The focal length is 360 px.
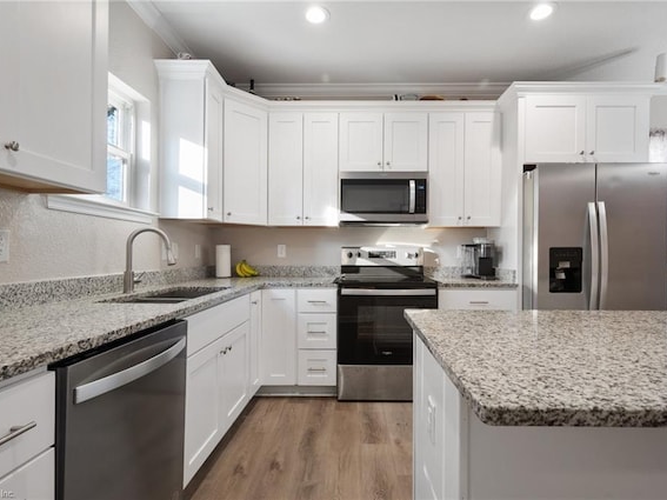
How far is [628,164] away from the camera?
2.39 m

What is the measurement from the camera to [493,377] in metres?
0.60

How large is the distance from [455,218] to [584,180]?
3.04ft

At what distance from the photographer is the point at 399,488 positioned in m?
1.68

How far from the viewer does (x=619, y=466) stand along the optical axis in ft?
1.96

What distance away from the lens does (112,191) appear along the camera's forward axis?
85.5 inches

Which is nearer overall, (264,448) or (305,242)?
(264,448)

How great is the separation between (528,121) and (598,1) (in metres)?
0.77

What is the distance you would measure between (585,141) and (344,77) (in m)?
2.00

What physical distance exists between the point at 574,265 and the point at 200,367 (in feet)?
7.96

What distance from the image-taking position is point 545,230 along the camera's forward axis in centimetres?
239

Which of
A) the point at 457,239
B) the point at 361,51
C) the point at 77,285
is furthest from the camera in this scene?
the point at 457,239

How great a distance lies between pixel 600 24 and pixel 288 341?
3107mm

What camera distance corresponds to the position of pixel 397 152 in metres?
2.95

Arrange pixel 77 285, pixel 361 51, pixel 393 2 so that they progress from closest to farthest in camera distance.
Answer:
pixel 77 285, pixel 393 2, pixel 361 51

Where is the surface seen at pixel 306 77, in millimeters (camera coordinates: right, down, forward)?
(-231, -1519, 3143)

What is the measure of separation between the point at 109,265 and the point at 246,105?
1605 millimetres

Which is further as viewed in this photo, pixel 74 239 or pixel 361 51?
pixel 361 51

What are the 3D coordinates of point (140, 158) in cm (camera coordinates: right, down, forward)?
(-126, -60, 239)

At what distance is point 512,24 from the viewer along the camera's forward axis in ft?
7.66

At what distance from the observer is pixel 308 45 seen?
2642mm

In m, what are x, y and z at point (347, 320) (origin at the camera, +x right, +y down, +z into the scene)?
(0.11, 0.53, 2.68)
